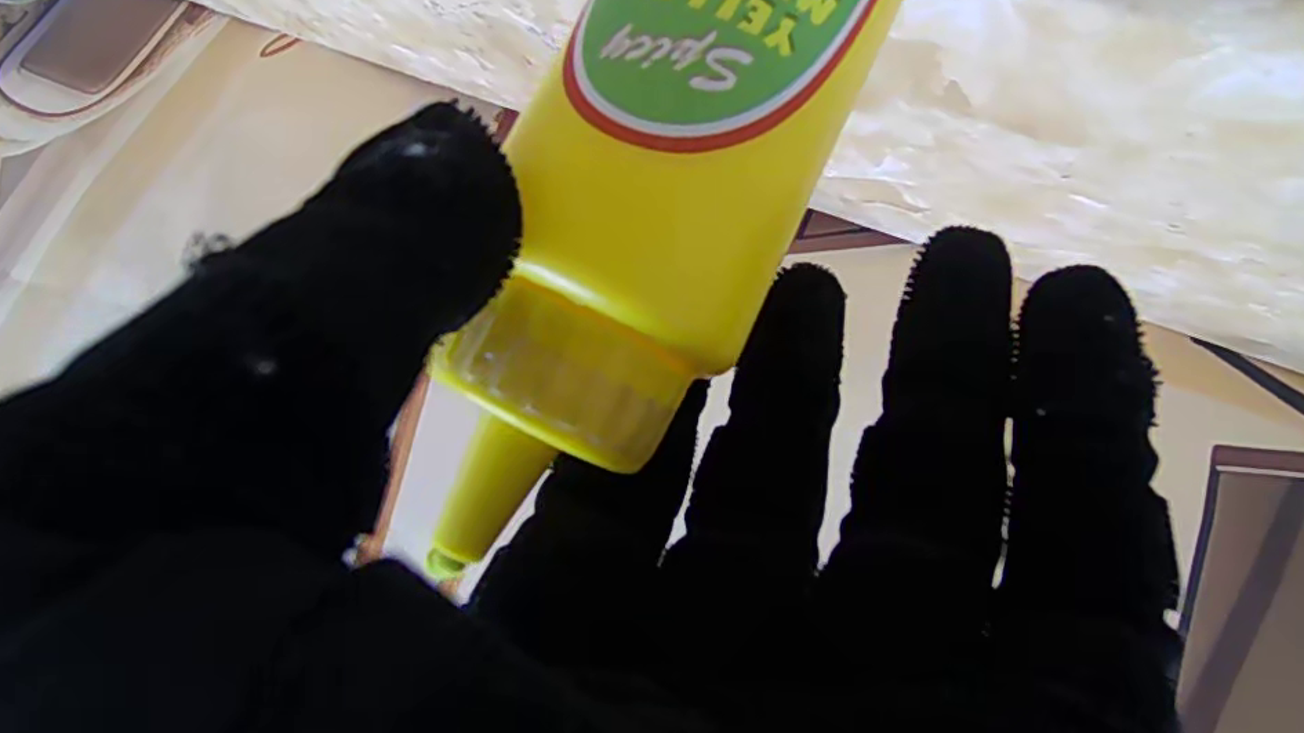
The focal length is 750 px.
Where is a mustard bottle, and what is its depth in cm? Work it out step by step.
Position in the image: (674, 137)
Endpoints: (539, 93), (801, 217)
Size in the image = √((801 − 539)² + (217 − 93)²) = 290 px
Actual size ≈ 4.3 cm
Distance = focal length × actual size / size in the image = 750 × 4.3 / 290 = 11.1 cm
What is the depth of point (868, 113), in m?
0.267
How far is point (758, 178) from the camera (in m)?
0.109
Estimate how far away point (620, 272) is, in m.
0.102
